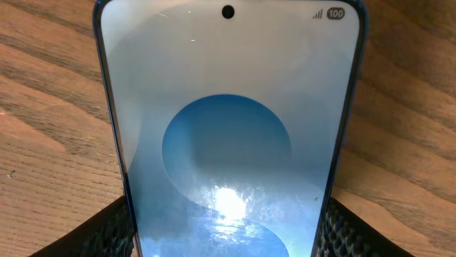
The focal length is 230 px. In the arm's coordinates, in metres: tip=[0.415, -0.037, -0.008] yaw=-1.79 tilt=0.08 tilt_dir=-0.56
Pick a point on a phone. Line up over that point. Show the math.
Phone: at (230, 72)
Going straight down, the gripper lands at: (227, 210)
Offset right in the image ≈ 0.000 m
Offset up in the image ≈ 0.057 m
Image right, in the arm's axes = (cos(yaw), sin(yaw)) = (cos(-1.79), sin(-1.79)) = (-0.217, -0.976)
Image up, in the arm's axes = (-sin(yaw), cos(yaw)) = (0.976, -0.217)
Move = offset right × image right + offset up × image up = 0.000 × (-0.217, -0.976) + 0.057 × (0.976, -0.217) = (0.056, -0.012) m
New position = tip + move = (0.415, -0.037) + (0.056, -0.012) = (0.471, -0.049) m
Distance to move = √(0.056² + (-0.012)²) = 0.057 m
Lined up before the move (within 0.02 m)? 0.057 ≥ 0.02, so no
